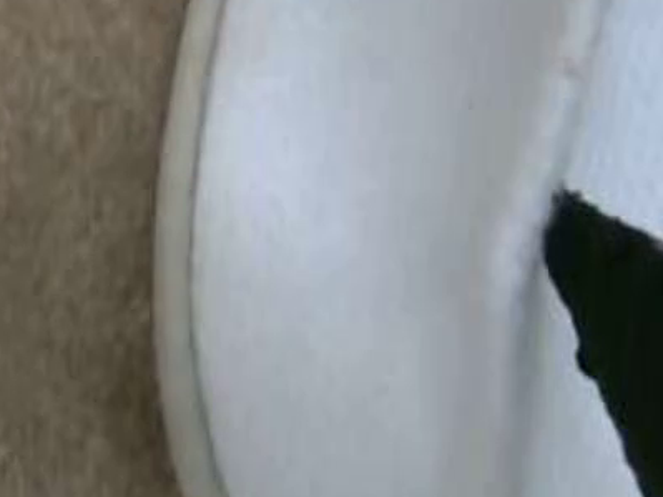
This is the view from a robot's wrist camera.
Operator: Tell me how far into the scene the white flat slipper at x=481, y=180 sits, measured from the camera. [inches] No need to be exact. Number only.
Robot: 6
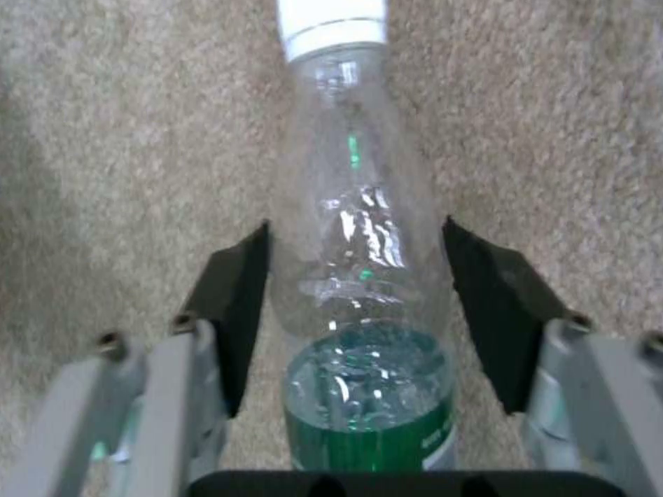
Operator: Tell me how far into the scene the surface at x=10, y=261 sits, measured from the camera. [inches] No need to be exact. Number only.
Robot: 8
